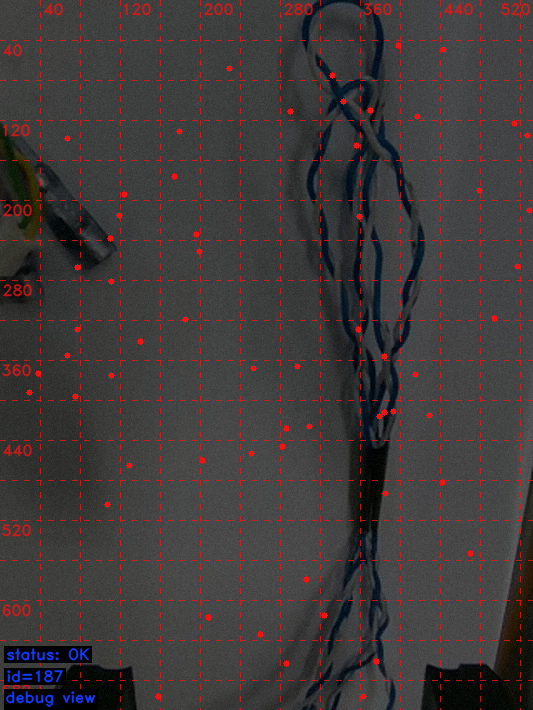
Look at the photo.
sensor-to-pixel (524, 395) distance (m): 0.129
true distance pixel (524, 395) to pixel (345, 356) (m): 0.040
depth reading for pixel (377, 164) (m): 0.109
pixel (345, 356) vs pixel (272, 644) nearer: pixel (345, 356)
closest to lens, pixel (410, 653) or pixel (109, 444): pixel (109, 444)
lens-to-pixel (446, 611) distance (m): 0.145
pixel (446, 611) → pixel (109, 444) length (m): 0.087
